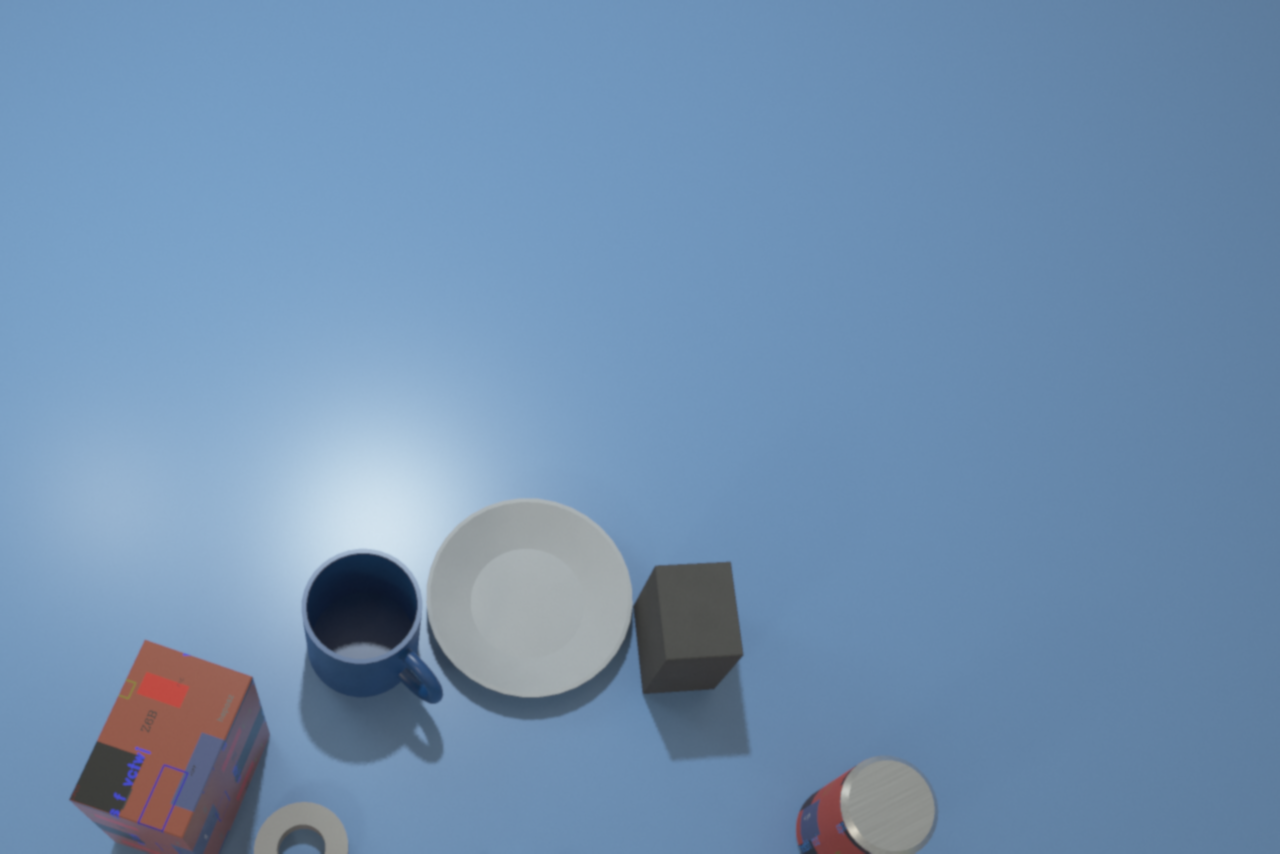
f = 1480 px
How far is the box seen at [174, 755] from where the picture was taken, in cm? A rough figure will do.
Maybe 86 centimeters.

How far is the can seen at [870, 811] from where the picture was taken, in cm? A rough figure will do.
Maybe 95 centimeters.

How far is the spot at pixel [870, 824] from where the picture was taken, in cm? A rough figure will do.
Maybe 95 centimeters.

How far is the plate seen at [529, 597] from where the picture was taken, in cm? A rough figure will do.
Maybe 110 centimeters.

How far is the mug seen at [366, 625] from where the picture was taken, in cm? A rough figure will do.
Maybe 107 centimeters.

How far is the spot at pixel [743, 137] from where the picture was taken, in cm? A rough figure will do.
Maybe 130 centimeters.

